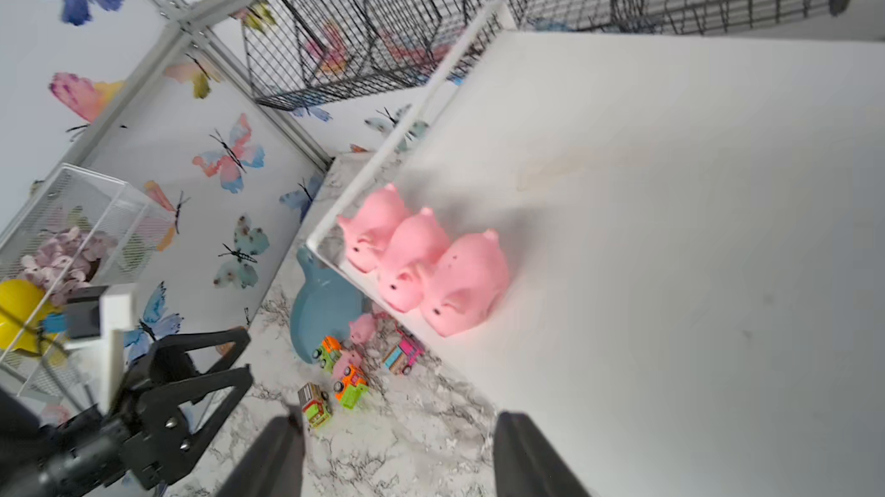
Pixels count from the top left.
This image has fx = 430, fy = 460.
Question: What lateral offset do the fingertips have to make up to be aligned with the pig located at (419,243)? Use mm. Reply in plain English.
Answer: The left-right offset of the pig located at (419,243) with respect to the end effector is 15 mm to the right.

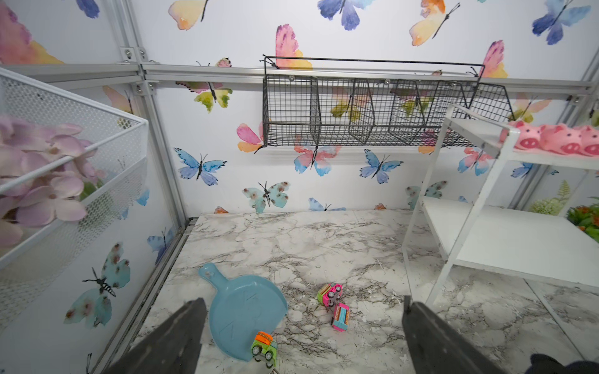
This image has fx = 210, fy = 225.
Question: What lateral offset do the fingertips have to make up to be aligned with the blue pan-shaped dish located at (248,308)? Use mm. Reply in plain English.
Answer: The left-right offset of the blue pan-shaped dish located at (248,308) with respect to the end effector is 107 mm to the left.

